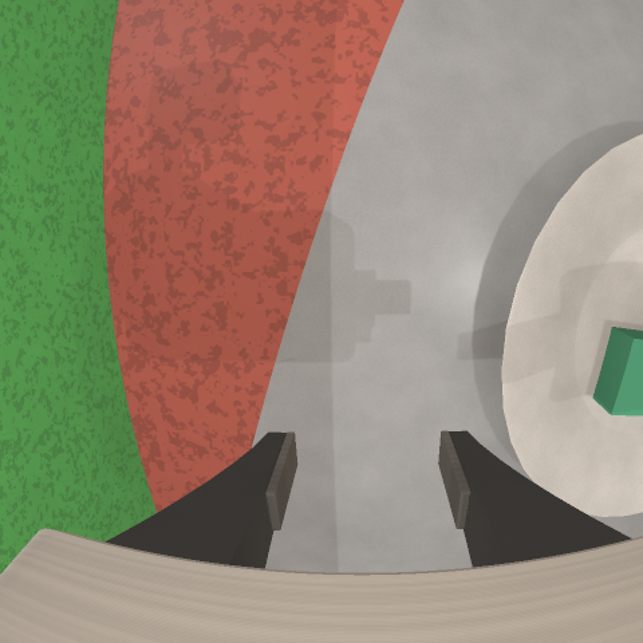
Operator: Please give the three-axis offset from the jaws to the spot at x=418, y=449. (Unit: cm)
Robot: It's 2.6 cm to the right, 4.9 cm down and 7.9 cm forward.
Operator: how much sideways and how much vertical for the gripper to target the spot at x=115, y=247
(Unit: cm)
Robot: 12.4 cm to the left and 5.7 cm up, roughly.
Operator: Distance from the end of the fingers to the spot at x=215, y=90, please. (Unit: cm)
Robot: 16.3 cm.
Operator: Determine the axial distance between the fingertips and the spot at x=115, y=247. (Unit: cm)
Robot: About 7.7 cm.
